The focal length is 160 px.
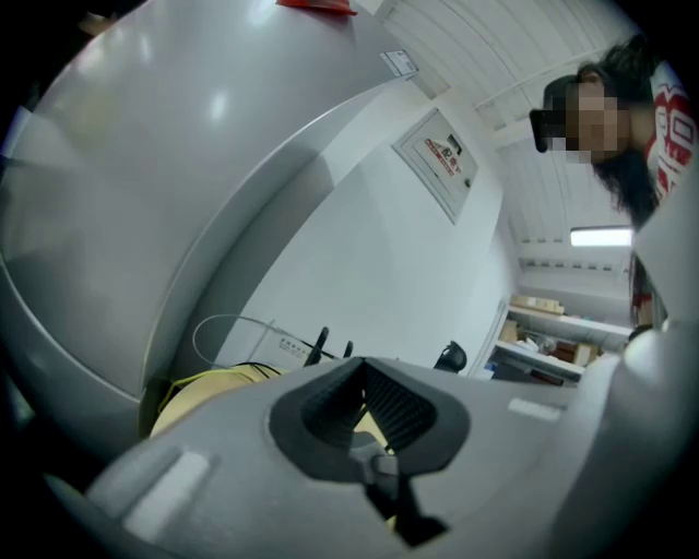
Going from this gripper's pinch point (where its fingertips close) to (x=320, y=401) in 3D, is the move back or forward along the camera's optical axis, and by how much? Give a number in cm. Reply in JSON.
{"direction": "back", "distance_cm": 4.6}

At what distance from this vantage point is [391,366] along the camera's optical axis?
0.09 meters

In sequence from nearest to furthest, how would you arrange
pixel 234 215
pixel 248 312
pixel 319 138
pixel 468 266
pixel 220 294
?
1. pixel 234 215
2. pixel 319 138
3. pixel 248 312
4. pixel 220 294
5. pixel 468 266

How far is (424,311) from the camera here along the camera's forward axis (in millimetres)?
637

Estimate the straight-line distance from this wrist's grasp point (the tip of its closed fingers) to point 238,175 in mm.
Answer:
201

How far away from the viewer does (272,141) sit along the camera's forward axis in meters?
0.14

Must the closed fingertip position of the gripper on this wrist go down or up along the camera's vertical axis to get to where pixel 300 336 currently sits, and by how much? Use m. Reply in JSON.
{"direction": "down", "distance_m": 0.126}

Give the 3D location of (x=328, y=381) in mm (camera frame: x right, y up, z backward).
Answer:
(-12, -52, -73)

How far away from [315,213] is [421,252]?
407 millimetres

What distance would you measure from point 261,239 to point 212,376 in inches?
18.51

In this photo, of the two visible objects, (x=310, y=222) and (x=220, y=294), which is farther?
(x=220, y=294)

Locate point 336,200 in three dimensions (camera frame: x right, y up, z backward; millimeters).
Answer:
(-49, 228, -463)

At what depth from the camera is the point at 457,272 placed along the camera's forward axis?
2.283 feet

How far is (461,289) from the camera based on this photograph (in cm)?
72.3

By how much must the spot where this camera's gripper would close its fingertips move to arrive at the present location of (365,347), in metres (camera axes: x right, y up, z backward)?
(0.034, -0.197, -0.439)

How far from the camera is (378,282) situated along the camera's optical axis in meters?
0.54

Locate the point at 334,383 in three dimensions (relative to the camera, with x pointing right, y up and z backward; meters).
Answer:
(-0.009, -0.053, -0.073)

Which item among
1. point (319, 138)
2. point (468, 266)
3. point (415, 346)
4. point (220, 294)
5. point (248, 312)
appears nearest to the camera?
point (319, 138)

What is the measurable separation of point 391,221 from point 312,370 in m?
0.54

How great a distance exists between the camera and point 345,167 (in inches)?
25.46

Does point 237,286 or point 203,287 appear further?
point 237,286

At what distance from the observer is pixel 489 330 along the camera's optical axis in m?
1.33

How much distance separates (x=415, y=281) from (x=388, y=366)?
557 millimetres

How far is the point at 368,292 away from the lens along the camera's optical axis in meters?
0.53

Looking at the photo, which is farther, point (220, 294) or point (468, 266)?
point (468, 266)

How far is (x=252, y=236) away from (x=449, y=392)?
0.66m

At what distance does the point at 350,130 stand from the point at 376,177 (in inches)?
15.95
